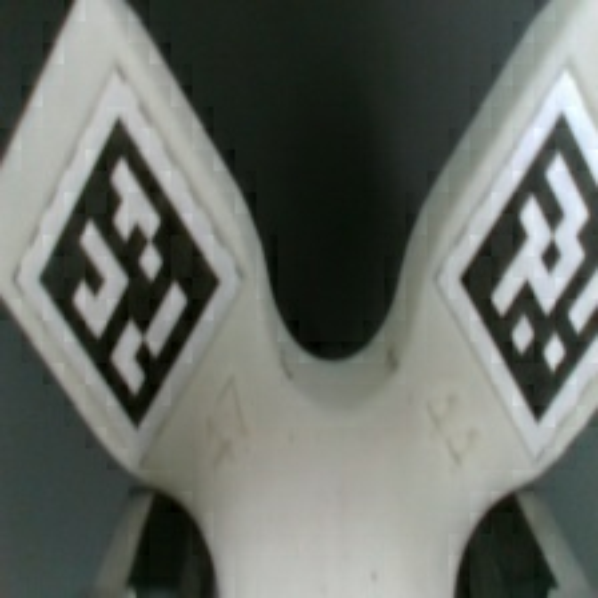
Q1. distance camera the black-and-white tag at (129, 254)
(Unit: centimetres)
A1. 6.3 centimetres

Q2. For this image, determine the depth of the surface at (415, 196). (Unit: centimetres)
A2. 10.7 centimetres

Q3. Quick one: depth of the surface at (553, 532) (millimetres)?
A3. 70 millimetres

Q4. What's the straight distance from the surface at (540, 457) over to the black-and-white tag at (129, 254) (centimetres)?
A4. 6.7 centimetres

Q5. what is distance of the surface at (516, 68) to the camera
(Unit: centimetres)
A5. 6.2 centimetres

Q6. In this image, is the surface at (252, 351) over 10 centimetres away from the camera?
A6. no

